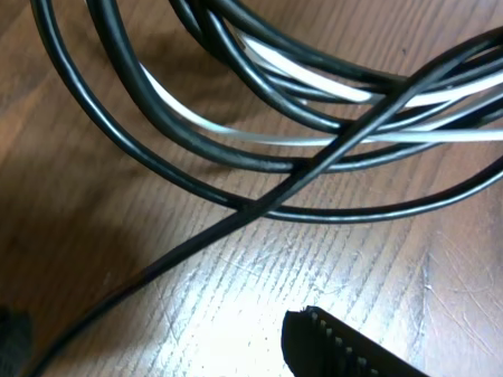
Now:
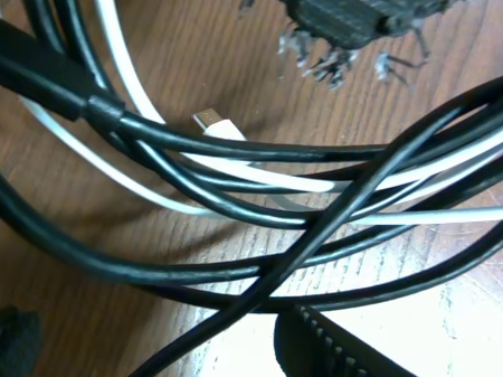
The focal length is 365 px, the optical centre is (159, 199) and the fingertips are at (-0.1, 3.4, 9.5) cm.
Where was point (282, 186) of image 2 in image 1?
[327, 91]
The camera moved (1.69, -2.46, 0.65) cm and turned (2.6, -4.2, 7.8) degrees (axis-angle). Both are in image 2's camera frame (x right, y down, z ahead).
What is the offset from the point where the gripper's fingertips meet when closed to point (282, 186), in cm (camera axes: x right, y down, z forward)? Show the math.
Same point in image 1: (327, 91)
Lens distortion: small
Corrected for the turn = (327, 91) rotated by (-2.6, 4.2, -7.8) degrees = (342, 81)
Shift in y = 81 − 186 = -105 px
Pixels from centre = 81 − 199 = -118 px
Depth = (focal length × move down − pixels from centre × move ahead) ÷ shift = (365 × (-2.46) − (-118) × 0.65) ÷ (-105) = (-897.9 − (-76.7)) ÷ (-105) = -821.2 ÷ (-105) = 7.8 cm
Right of the camera = (x − centre x) × depth ÷ focal length = (282 − 159) × 7.8 ÷ 365 = 2.6 cm
Down from the camera = (y − centre y) × depth ÷ focal length = (186 − 199) × 7.8 ÷ 365 = -0.3 cm
From the fingertips = (right, down, depth) − fingertips = (2.6, -0.3, 7.8) − (-0.1, 3.4, 9.5) = (2.7, -3.7, -1.7) cm
Between the fingers? no
